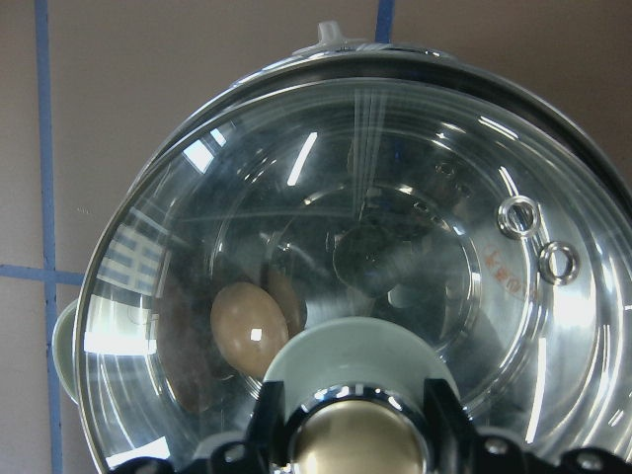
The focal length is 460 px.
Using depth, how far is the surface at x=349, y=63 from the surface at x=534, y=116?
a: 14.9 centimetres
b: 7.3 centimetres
b
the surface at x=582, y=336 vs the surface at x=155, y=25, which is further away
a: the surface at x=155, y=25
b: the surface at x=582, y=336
a
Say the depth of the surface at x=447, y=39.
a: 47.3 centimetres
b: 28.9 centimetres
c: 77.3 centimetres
b
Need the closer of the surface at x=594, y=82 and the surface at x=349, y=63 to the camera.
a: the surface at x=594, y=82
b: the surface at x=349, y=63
b
